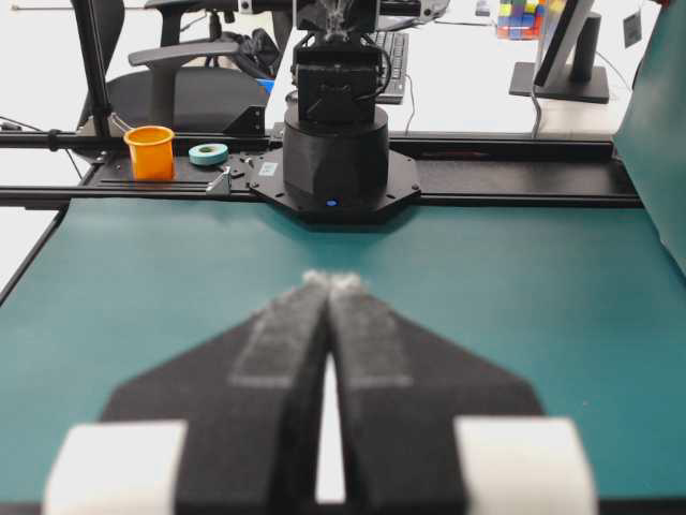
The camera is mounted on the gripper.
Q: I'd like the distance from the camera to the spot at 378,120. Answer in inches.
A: Approx. 31.5 inches
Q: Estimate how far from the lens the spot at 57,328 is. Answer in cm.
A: Approx. 61.7 centimetres
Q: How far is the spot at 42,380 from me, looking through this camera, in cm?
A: Approx. 55.8 centimetres
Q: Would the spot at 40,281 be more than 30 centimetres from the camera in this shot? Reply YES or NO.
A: YES
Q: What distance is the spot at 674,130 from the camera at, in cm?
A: Approx. 73.5 centimetres
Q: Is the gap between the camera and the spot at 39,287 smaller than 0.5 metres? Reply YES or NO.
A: NO
